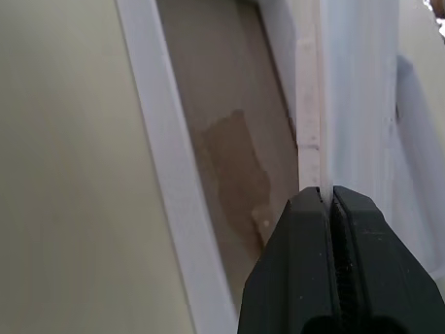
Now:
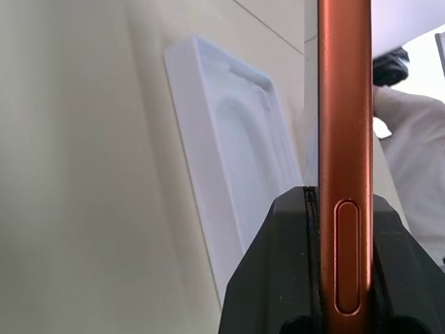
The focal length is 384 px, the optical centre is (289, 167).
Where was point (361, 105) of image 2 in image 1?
moved
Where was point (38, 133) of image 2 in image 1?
out of view
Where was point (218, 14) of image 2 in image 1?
out of view
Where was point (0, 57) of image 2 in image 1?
out of view
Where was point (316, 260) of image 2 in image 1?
on the gripper
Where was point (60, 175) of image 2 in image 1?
out of view
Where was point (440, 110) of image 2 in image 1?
out of view
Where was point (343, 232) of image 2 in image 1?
moved
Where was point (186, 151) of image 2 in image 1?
[146, 124]
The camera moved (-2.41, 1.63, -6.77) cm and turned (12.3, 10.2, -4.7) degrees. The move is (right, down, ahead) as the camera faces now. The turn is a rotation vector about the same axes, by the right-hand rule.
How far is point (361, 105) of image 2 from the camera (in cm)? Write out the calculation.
In image 1: it moved, so can't triangulate
Estimated depth ≈ 6.7 cm
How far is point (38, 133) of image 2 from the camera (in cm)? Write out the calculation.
In image 1: out of view, so can't triangulate
Estimated depth ≈ 12.9 cm
